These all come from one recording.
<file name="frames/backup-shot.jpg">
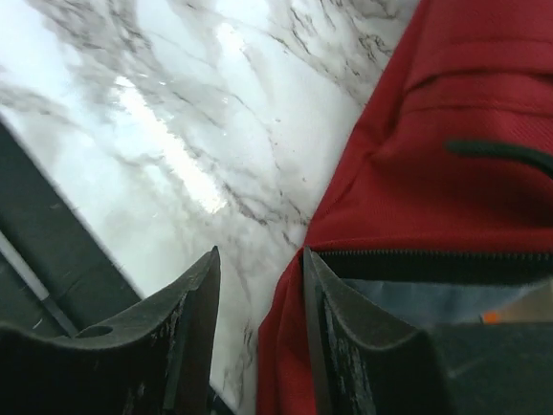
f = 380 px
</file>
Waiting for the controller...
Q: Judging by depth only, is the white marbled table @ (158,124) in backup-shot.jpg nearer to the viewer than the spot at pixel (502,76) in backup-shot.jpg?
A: No
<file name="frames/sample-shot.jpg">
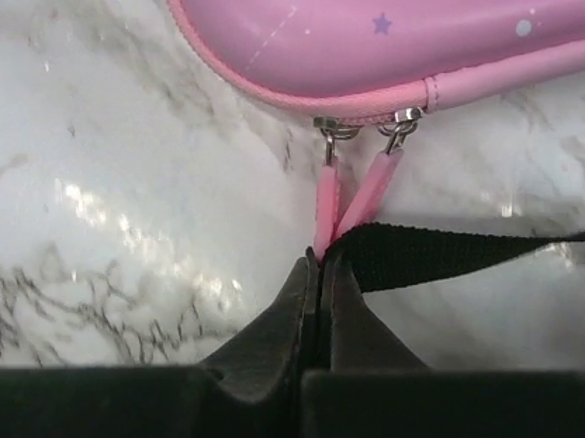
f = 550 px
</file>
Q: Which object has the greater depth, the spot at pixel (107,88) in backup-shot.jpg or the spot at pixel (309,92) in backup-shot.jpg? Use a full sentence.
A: Between the spot at pixel (107,88) in backup-shot.jpg and the spot at pixel (309,92) in backup-shot.jpg, the greater distance from the camera belongs to the spot at pixel (309,92) in backup-shot.jpg.
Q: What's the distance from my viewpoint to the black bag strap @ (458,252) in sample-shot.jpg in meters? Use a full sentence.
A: The black bag strap @ (458,252) in sample-shot.jpg has a depth from the camera of 0.148 meters.
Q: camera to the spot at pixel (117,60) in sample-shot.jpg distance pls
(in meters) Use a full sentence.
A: Measured from the camera, the spot at pixel (117,60) in sample-shot.jpg is 0.155 meters away.
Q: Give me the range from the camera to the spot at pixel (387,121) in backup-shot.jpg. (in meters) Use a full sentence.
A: Along the camera's viewing axis, the spot at pixel (387,121) in backup-shot.jpg is 0.200 meters out.
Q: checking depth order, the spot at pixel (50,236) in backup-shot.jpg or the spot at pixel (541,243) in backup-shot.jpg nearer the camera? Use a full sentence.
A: Depth-wise, of the spot at pixel (50,236) in backup-shot.jpg and the spot at pixel (541,243) in backup-shot.jpg, the nearer is the spot at pixel (541,243) in backup-shot.jpg.
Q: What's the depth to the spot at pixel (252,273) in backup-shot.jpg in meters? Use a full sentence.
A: Along the camera's viewing axis, the spot at pixel (252,273) in backup-shot.jpg is 0.196 meters out.
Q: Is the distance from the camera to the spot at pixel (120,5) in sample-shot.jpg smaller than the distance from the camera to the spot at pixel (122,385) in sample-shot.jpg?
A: No
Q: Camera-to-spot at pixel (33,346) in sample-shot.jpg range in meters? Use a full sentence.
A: The spot at pixel (33,346) in sample-shot.jpg sits 0.166 meters from the camera.
